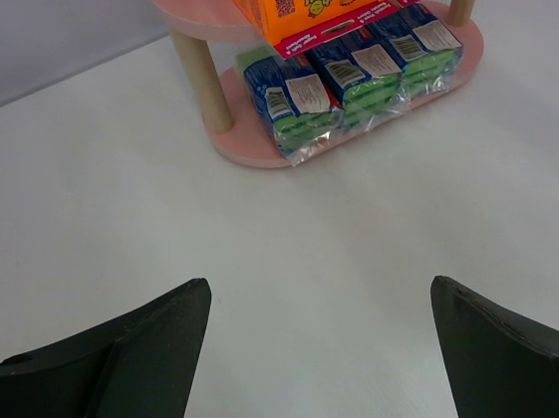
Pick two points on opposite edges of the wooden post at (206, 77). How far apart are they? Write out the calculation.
True span ≈ 2.9 cm
Opposite edges: (191, 84), (217, 73)
Span in the image = √((217 − 191)² + (84 − 73)²) = 28 px
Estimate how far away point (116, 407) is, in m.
0.08
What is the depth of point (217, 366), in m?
0.37
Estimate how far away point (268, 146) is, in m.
0.45
